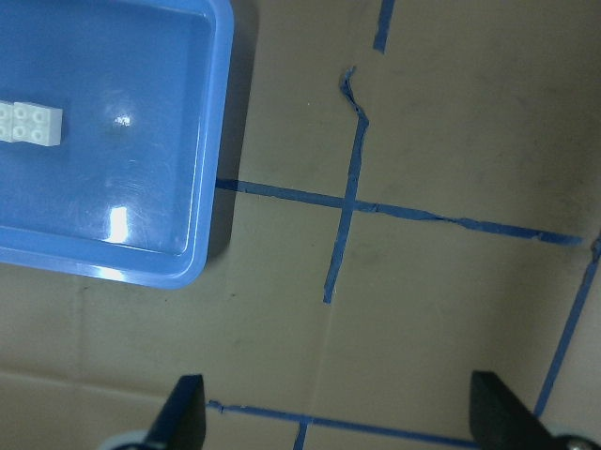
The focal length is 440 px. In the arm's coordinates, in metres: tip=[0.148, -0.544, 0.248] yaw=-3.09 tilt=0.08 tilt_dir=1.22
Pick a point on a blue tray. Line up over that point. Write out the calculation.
Blue tray: pixel (111, 203)
Going straight down, the gripper lands at: (323, 237)
Offset right in the picture: about -0.198 m
Offset up in the picture: about 0.035 m
Picture right, in the arm's axes = (cos(yaw), sin(yaw)) = (cos(-3.09), sin(-3.09)) = (-0.999, -0.052)
Picture up, in the arm's axes = (-sin(yaw), cos(yaw)) = (0.052, -0.999)
Move = offset right * picture right + offset up * picture up = -0.198 * (-0.999, -0.052) + 0.035 * (0.052, -0.999) = (0.200, -0.025) m
New position = tip + move = (0.148, -0.544) + (0.200, -0.025) = (0.348, -0.569) m
Length of the move = sqrt(0.200^2 + (-0.025)^2) = 0.202 m
Lined up before moving (within 0.02 m)? 0.202 >= 0.02, so no
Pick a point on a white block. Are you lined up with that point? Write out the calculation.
White block: pixel (36, 122)
Going straight down, the gripper lands at: (323, 237)
Offset right in the picture: about -0.243 m
Offset up in the picture: about 0.111 m
Picture right, in the arm's axes = (cos(yaw), sin(yaw)) = (cos(-3.09), sin(-3.09)) = (-0.999, -0.052)
Picture up, in the arm's axes = (-sin(yaw), cos(yaw)) = (0.052, -0.999)
Move = offset right * picture right + offset up * picture up = -0.243 * (-0.999, -0.052) + 0.111 * (0.052, -0.999) = (0.249, -0.098) m
New position = tip + move = (0.148, -0.544) + (0.249, -0.098) = (0.397, -0.642) m
Length of the move = sqrt(0.249^2 + (-0.098)^2) = 0.268 m
Lined up (within 0.02 m)? 0.268 >= 0.02, so no
